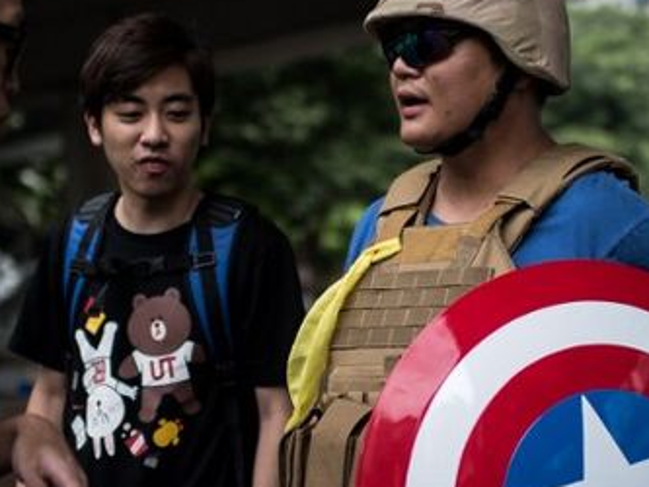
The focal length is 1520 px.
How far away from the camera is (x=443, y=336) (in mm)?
2024

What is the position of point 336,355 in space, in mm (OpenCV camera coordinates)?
(18, 171, 2310)

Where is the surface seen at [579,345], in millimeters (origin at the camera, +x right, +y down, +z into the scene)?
(336, 135, 1989)

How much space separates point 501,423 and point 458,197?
49 cm

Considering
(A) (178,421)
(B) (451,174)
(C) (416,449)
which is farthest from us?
(A) (178,421)

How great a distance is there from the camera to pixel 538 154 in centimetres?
230

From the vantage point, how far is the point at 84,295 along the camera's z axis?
9.66ft

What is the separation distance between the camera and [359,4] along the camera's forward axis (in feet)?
48.7

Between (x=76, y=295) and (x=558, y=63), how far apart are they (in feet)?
3.69

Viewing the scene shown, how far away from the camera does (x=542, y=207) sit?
2.18 m

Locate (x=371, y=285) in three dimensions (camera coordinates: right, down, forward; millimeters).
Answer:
(71, 63, 2293)

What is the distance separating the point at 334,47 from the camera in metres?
16.8

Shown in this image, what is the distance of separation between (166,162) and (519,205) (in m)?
0.90

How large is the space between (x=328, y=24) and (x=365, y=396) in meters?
13.5

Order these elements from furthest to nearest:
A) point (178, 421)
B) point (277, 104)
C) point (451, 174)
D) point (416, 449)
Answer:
point (277, 104), point (178, 421), point (451, 174), point (416, 449)

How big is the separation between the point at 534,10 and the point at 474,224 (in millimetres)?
345

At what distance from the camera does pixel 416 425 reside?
1.97 metres

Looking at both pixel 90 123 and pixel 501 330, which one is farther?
pixel 90 123

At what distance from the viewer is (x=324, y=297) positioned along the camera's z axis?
235 cm

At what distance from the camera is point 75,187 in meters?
18.9

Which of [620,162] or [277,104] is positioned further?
[277,104]

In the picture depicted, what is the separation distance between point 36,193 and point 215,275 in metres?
33.7

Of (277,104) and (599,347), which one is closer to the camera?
(599,347)
